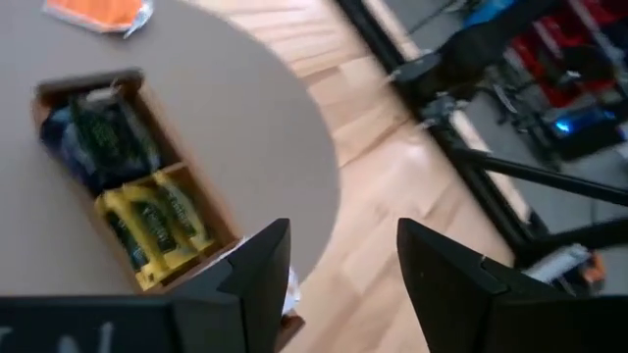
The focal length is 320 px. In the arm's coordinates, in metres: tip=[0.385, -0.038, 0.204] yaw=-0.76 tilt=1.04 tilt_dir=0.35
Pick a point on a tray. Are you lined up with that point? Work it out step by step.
Tray: pixel (59, 93)
Going straight down, the gripper lands at: (175, 309)
Offset right in the picture ≈ -0.119 m
Offset up in the picture ≈ 0.120 m
Picture right, in the arm's axes = (cos(yaw), sin(yaw)) = (cos(-0.76), sin(-0.76)) = (0.725, -0.689)
Picture up, in the arm's axes = (-sin(yaw), cos(yaw)) = (0.689, 0.725)
Move = offset right · picture right + offset up · picture up = -0.119 · (0.725, -0.689) + 0.120 · (0.689, 0.725) = (-0.004, 0.169) m
Target = tip + move = (0.385, -0.038) + (-0.004, 0.169) = (0.381, 0.131) m
Length of the move = √((-0.004)² + 0.169²) = 0.169 m
Lined up (within 0.02 m)? 0.169 ≥ 0.02, so no
